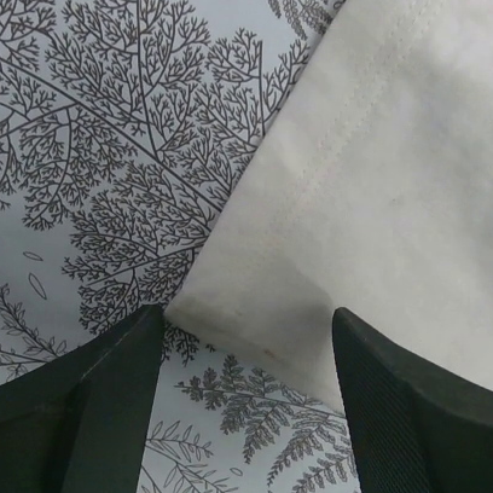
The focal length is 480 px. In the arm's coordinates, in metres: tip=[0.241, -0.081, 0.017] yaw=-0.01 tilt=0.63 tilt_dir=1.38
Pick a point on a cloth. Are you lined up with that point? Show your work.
Cloth: pixel (441, 186)
Going straight down, the gripper lands at: (242, 314)
Error right in the image ≈ 0.062 m
Error up in the image ≈ 0.041 m
Image right, in the arm's axes = (cos(yaw), sin(yaw)) = (cos(-0.01), sin(-0.01)) = (1.000, -0.010)
Image up, in the arm's axes = (-sin(yaw), cos(yaw)) = (0.010, 1.000)
Move = error right × image right + error up × image up = 0.062 × (1.000, -0.010) + 0.041 × (0.010, 1.000) = (0.062, 0.040) m
Target = tip + move = (0.241, -0.081) + (0.062, 0.040) = (0.303, -0.041) m
Length of the move = √(0.062² + 0.040²) = 0.074 m
Lined up (within 0.02 m)? 0.074 ≥ 0.02, so no
